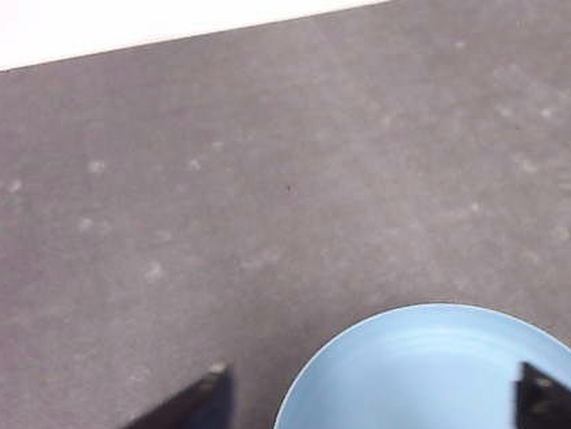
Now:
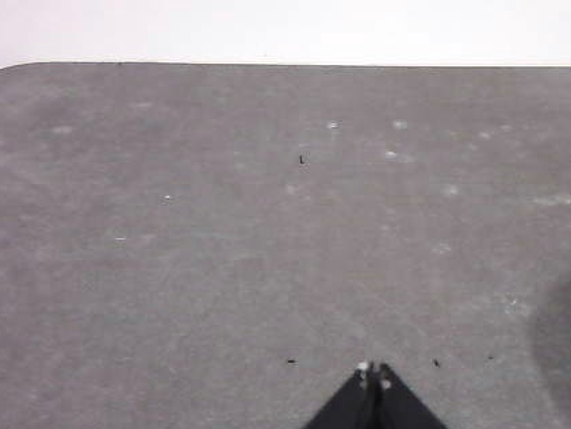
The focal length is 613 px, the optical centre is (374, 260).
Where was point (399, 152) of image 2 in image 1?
[97, 217]
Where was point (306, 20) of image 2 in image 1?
out of view
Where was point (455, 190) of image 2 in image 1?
[158, 269]
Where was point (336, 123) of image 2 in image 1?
[20, 182]
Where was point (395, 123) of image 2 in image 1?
[92, 166]
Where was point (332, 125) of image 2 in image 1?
[16, 185]
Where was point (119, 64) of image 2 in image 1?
out of view
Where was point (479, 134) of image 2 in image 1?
[188, 164]
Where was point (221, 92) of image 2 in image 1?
out of view
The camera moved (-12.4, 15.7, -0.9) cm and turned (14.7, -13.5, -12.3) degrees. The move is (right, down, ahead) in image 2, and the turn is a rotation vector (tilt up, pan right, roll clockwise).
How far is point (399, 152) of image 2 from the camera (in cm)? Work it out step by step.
Match in image 1: (97, 217)
Lens distortion: small
With the camera's turn undone = (97, 217) rotated by (-14.7, 13.5, 12.3) degrees = (254, 333)
Disparity in y = 333 - 152 = 181 px
Pixels from centre = 333 - 260 = 73 px
Depth = (focal length * move down - pixels from centre * move ahead) / disparity = (613 * 15.7 - 73 * (-0.9)) / 181 = (9624.1 - (-65.7)) / 181 = 9689.8 / 181 = 53.5 cm
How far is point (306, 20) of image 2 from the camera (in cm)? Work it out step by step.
Match in image 1: out of view, so can't triangulate
Estimated depth ≈ 71.9 cm
